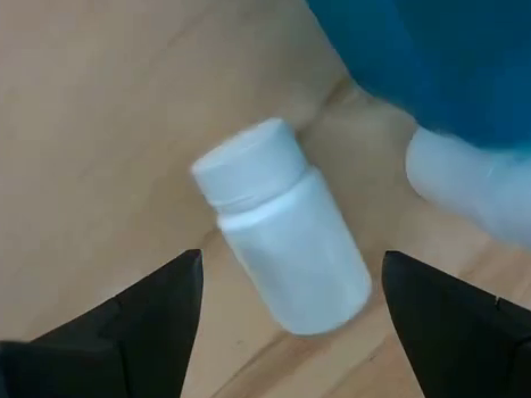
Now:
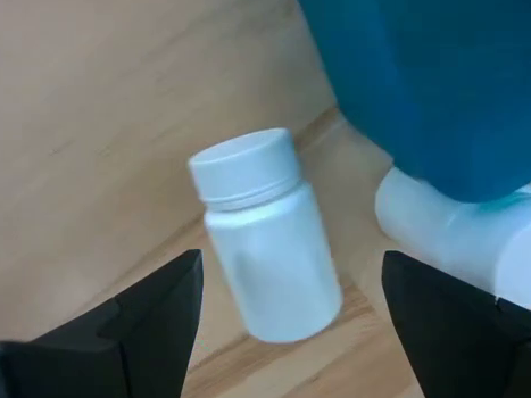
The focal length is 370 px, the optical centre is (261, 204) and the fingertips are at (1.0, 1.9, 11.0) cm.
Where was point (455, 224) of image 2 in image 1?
[494, 176]
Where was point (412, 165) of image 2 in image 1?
[435, 120]
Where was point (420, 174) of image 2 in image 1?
[445, 129]
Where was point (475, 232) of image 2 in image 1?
[519, 181]
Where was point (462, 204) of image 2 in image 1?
[494, 152]
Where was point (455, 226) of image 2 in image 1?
[495, 179]
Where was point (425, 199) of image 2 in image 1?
[457, 155]
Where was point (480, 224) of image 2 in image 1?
[523, 172]
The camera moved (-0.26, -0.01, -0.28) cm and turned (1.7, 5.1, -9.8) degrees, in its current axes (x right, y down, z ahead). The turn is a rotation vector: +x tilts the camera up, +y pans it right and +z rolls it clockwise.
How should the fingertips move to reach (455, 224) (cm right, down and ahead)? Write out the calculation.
Match in image 1: (494, 176)
Lens distortion: small
Without the rotation = (494, 176) rotated by (-1.7, -5.1, 9.8) degrees = (451, 223)
Parallax in x = 451 - 455 = -4 px, too small to triangulate
Depth ~ 10.8 cm
Right of the camera = (x - centre x) * depth / focal length = (455 - 261) * 10.8 / 370 = 5.7 cm
Down from the camera = (y - centre y) * depth / focal length = (224 - 204) * 10.8 / 370 = 0.6 cm
Offset = (right, down, depth) - fingertips = (5.7, 0.6, 10.8) - (1.0, 1.9, 11.0) = (4.7, -1.3, -0.2) cm
Would the fingertips close on that exact spot? maybe
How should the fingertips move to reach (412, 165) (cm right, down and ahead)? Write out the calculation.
Match in image 1: (435, 120)
Lens distortion: small
Without the rotation = (435, 120) rotated by (-1.7, -5.1, 9.8) degrees = (406, 161)
Parallax in x = 406 - 412 = -6 px, too small to triangulate
Depth ~ 9.4 cm
Right of the camera = (x - centre x) * depth / focal length = (412 - 261) * 9.4 / 370 = 3.8 cm
Down from the camera = (y - centre y) * depth / focal length = (165 - 204) * 9.4 / 370 = -1.0 cm
Offset = (right, down, depth) - fingertips = (3.8, -1.0, 9.4) - (1.0, 1.9, 11.0) = (2.8, -2.9, -1.6) cm
Would the fingertips close on that exact spot? no
